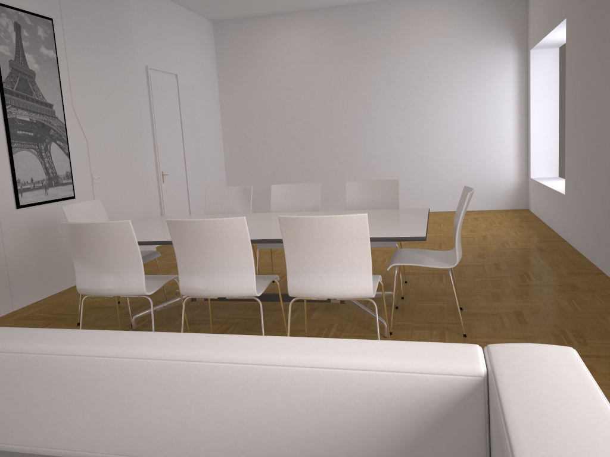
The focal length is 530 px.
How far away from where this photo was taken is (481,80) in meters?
8.41

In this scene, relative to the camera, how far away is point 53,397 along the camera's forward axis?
4.09 feet

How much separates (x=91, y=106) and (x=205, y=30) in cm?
391

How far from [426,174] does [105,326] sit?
20.3ft

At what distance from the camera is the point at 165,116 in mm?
7568

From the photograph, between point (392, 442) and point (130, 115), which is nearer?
point (392, 442)

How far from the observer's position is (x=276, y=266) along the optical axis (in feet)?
18.6

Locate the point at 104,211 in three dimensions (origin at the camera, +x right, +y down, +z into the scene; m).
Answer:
(-1.70, -0.05, 4.47)

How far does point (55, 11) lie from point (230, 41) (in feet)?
14.3

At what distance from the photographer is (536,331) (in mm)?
3406

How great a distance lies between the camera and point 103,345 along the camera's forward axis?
49.6 inches

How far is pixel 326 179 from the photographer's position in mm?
9265

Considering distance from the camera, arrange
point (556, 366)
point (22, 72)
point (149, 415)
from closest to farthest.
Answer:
1. point (556, 366)
2. point (149, 415)
3. point (22, 72)

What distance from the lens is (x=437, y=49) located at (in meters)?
8.50

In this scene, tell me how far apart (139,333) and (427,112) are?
315 inches

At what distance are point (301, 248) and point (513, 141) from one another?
21.9 feet

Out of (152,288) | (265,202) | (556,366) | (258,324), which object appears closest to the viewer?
(556,366)

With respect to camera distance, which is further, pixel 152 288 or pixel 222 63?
pixel 222 63

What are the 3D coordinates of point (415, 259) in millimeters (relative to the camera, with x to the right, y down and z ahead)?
(743, 284, 3549)

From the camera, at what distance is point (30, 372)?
1.27 m

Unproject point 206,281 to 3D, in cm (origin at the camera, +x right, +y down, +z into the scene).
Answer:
(-56, 36, 302)

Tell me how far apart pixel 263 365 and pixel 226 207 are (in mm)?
3969

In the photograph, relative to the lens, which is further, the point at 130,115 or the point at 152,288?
the point at 130,115
